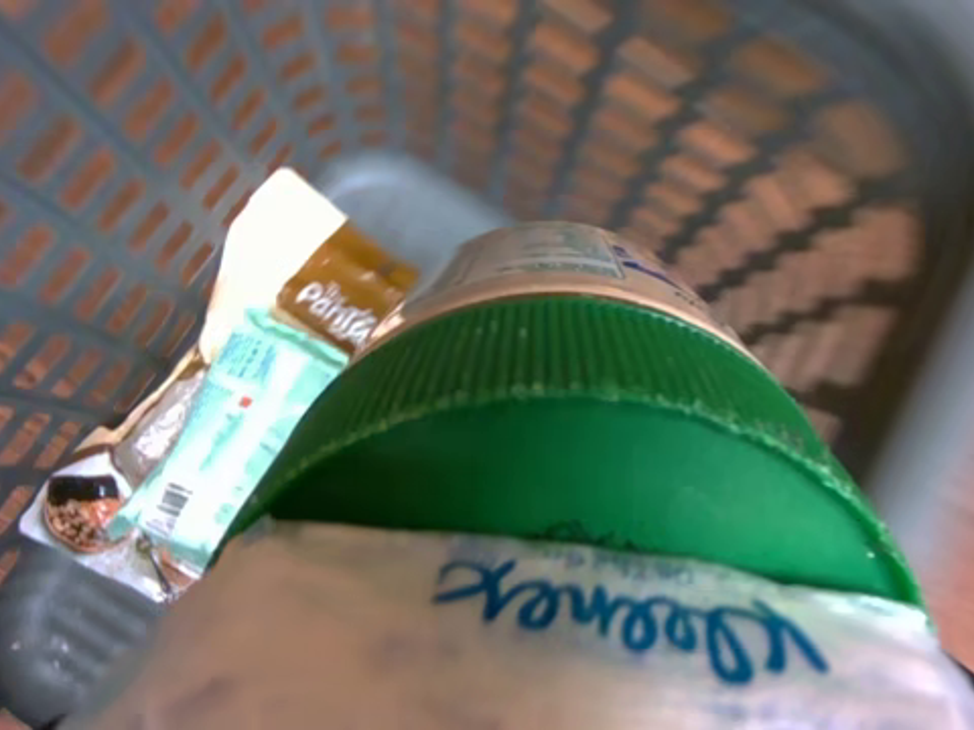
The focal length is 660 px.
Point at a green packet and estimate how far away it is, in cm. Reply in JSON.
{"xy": [276, 366], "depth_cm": 31.6}
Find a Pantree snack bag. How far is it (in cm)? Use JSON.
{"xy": [313, 284], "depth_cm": 33.8}
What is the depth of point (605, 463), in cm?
6.5
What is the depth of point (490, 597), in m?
0.061
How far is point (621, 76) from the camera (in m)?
0.214
